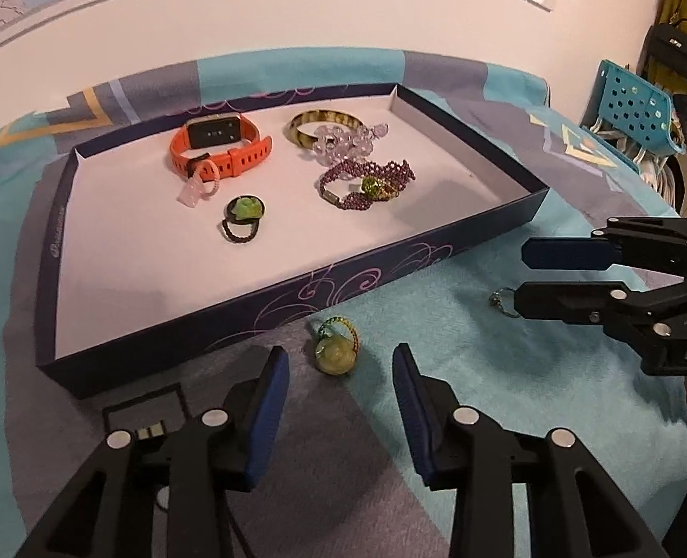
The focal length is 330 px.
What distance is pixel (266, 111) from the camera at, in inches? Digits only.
9.6
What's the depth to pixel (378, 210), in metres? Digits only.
0.198
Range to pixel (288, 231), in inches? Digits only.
7.0
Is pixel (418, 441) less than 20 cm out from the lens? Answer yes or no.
yes
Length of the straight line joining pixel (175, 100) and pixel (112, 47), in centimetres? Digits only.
9.7
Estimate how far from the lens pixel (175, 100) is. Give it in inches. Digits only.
10.6
